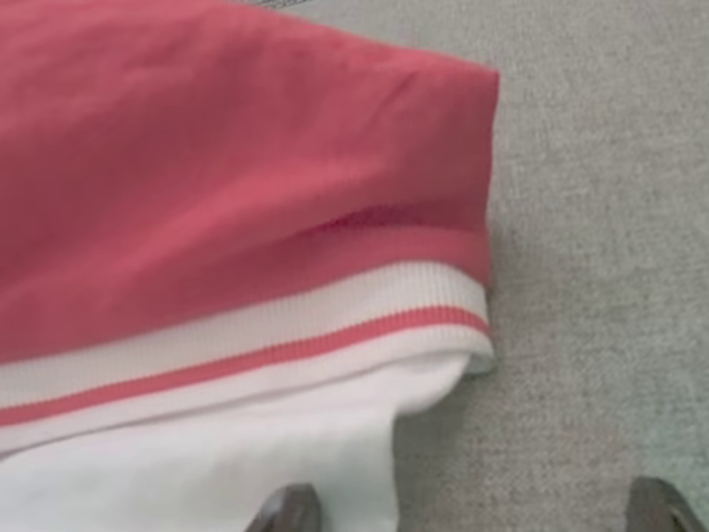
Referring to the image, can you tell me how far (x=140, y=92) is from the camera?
5.16 inches

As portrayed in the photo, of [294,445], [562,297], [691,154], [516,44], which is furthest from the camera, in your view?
[516,44]

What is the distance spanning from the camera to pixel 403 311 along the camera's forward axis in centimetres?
12.1

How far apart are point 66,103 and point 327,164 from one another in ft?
0.135

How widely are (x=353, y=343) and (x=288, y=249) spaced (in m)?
0.021

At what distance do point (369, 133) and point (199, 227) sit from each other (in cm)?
3.0

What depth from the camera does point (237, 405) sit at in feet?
0.395

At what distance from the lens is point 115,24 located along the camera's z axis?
137 mm

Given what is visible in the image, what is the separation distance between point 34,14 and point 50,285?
4.5 cm

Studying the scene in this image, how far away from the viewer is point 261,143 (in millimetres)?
130

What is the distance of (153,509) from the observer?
10.9 centimetres

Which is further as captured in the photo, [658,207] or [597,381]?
[658,207]

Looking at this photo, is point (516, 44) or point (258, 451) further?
point (516, 44)

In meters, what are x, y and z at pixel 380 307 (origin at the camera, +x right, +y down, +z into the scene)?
(0.004, 0.006, 0.123)

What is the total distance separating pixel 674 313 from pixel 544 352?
0.071 ft

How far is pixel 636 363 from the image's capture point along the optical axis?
0.112 meters

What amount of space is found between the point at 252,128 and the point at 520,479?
0.225ft

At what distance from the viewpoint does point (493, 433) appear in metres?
0.110

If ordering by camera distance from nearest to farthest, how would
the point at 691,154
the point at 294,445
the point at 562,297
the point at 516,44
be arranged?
the point at 294,445 → the point at 562,297 → the point at 691,154 → the point at 516,44

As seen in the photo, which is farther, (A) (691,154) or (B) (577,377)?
(A) (691,154)

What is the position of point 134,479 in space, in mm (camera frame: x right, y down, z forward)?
(-32, 31, 112)

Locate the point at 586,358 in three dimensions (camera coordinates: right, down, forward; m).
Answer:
(0.036, 0.014, 0.116)

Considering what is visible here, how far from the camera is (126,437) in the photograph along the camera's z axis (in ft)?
0.391
